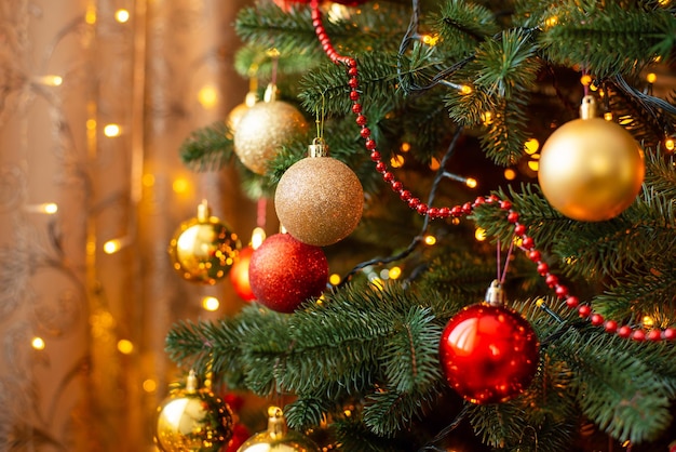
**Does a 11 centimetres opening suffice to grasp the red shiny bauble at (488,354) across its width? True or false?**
True

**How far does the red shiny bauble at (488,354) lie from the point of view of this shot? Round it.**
Its depth is about 58 centimetres.

